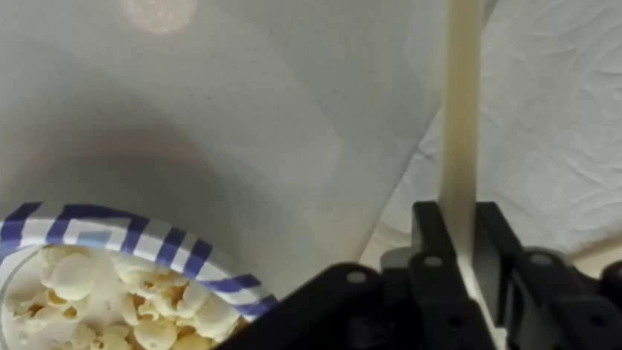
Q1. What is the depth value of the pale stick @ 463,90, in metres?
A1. The camera is 0.155 m from the pale stick @ 463,90.

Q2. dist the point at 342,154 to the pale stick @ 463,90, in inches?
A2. The distance is about 1.9 in.

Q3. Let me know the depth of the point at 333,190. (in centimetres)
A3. About 19.3 cm from the camera.

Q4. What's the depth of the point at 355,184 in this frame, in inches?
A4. Somewhere near 7.5 in.

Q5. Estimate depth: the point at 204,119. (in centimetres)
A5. Looks like 18.6 cm.

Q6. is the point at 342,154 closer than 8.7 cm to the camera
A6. Nope

